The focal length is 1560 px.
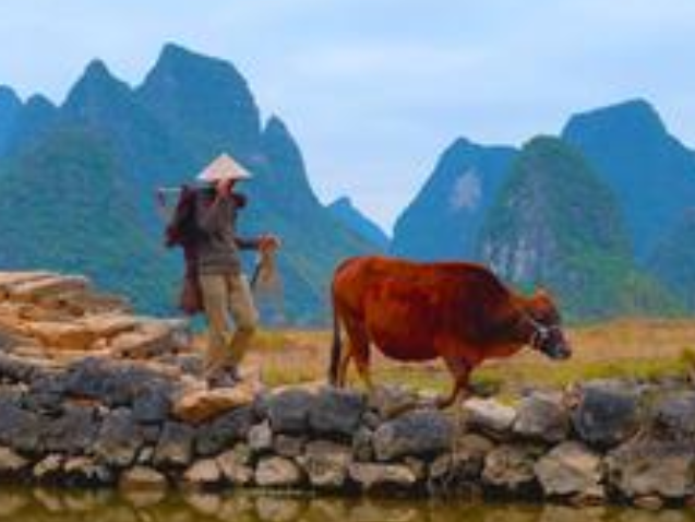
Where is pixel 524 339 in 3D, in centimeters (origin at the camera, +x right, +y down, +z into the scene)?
(111, 49, 978)

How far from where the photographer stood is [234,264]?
1078 centimetres

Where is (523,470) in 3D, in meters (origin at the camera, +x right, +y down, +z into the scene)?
(1.05, 1.25, 9.34)

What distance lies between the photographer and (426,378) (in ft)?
41.2

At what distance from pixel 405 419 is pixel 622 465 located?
137cm

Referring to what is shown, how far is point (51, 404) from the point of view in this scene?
35.5ft

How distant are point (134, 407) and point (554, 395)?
2.91 m

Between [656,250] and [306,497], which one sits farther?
[656,250]

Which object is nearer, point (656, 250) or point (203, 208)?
point (203, 208)

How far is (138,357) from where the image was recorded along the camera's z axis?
39.0 feet

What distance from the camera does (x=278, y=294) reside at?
11795 millimetres

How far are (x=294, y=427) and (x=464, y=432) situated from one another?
112 centimetres

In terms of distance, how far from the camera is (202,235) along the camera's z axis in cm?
1066

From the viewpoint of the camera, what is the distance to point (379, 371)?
13.2 m

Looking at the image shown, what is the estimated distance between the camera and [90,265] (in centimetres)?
7639

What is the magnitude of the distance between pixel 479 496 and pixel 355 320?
151cm

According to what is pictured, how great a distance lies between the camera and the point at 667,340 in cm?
1442

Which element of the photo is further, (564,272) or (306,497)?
(564,272)

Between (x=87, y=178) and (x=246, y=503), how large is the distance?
229 ft

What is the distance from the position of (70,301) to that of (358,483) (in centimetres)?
453

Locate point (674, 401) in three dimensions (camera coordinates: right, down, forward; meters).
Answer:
(1.88, 0.81, 8.95)
